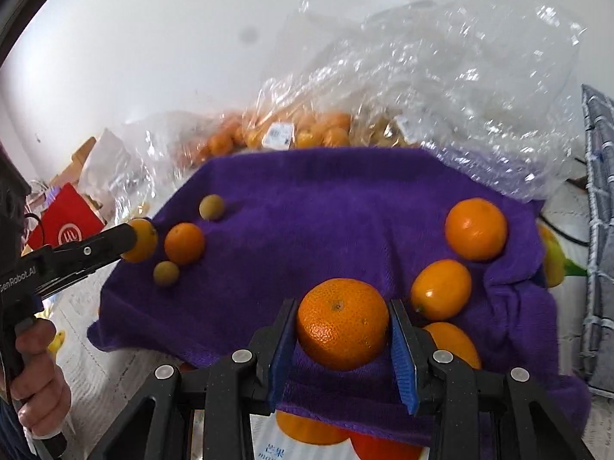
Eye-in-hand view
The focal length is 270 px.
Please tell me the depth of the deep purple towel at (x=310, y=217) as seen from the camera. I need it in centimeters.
around 22.8 cm
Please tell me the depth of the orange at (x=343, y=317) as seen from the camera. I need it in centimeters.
around 10.2 cm
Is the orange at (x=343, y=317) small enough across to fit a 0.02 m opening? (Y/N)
N
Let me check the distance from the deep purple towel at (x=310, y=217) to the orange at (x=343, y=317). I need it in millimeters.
around 139 mm
